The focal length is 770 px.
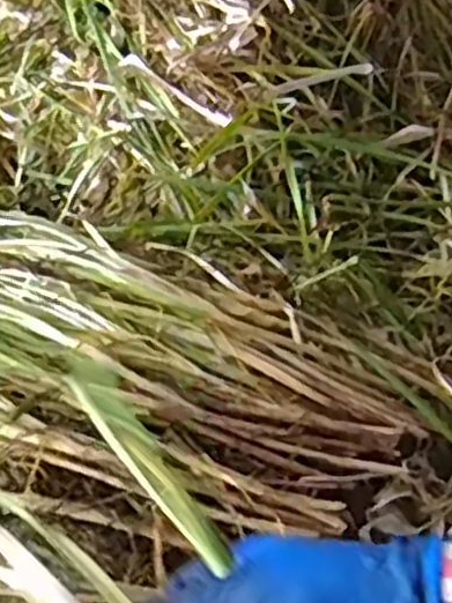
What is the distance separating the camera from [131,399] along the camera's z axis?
60.0 centimetres

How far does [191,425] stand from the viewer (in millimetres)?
598

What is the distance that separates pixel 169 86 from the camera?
84.5 centimetres

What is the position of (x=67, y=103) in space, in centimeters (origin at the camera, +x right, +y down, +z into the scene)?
(-19.4, -24.4, 95.0)

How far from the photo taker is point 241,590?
15.22 inches

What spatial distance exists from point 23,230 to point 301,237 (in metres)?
0.273

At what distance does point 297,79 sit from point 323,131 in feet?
0.210

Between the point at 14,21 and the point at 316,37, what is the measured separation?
432 millimetres

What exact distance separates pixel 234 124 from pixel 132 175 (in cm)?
15.1

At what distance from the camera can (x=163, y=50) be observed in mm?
859

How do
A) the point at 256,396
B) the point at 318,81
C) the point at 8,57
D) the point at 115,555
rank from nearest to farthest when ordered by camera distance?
the point at 115,555 < the point at 256,396 < the point at 318,81 < the point at 8,57

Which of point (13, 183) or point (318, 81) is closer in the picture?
point (318, 81)

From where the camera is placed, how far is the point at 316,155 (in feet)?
2.715

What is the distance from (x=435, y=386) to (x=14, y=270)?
1.241 feet

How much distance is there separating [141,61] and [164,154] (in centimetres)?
10.6

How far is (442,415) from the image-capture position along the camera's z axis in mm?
669

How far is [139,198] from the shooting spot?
34.79 inches

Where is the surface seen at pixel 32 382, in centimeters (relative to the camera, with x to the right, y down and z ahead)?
(-13.6, 5.4, 60.0)

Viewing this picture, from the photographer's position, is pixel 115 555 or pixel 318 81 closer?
pixel 115 555

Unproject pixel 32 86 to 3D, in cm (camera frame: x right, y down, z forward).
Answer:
(-24.1, -27.1, 97.1)

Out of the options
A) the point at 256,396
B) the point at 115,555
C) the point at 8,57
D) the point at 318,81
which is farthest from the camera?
the point at 8,57

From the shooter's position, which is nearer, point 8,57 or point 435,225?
point 435,225

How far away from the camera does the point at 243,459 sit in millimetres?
596
